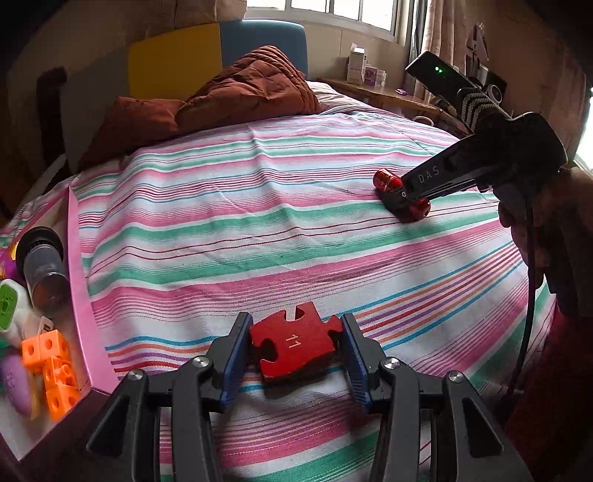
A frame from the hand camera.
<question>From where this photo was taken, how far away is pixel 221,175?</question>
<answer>Approximately 23.1 cm.</answer>
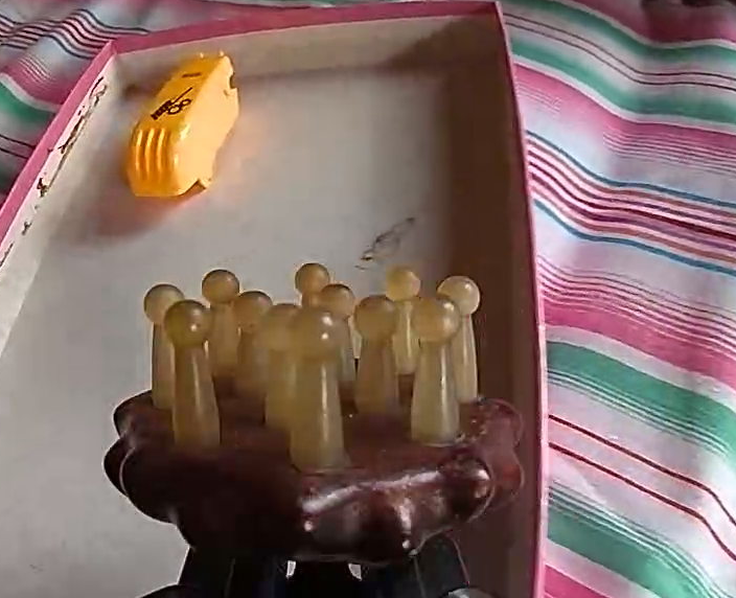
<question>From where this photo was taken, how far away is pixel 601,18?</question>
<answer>Approximately 28.7 cm.</answer>
